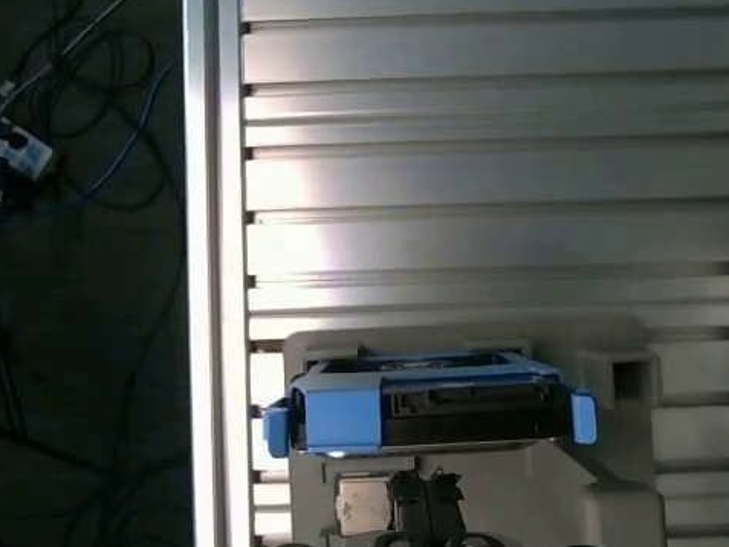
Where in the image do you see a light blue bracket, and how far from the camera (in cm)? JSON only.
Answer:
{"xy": [340, 413], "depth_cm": 20.9}

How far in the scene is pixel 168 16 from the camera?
1241mm

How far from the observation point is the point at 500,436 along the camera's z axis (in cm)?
21.1

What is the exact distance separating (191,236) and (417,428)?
0.725 feet

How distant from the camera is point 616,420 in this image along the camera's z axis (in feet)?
1.163

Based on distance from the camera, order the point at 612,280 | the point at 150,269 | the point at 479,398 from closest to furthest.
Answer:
1. the point at 479,398
2. the point at 612,280
3. the point at 150,269

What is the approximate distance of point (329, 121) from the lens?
0.376 m

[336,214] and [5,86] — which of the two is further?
[5,86]

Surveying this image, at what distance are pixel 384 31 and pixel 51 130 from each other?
1.086 meters

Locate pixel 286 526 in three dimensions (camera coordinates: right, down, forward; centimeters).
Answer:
(-4.7, 15.4, 36.5)

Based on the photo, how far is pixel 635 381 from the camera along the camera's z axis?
33.1 centimetres

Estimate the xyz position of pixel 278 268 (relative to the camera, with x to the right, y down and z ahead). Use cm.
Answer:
(-5.2, -0.3, 37.2)

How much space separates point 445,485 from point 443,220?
232 millimetres

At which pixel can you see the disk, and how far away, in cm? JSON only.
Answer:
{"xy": [427, 404], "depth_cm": 21.2}

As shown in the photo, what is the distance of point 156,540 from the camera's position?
1.202 metres

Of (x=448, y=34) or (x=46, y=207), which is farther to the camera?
(x=46, y=207)

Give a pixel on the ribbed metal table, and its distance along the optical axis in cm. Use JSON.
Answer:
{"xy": [505, 139], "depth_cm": 37.0}

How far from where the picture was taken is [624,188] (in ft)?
1.197

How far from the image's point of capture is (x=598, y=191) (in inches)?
14.39

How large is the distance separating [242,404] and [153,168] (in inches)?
38.24

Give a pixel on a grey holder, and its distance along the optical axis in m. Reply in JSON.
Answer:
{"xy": [610, 497], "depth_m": 0.219}
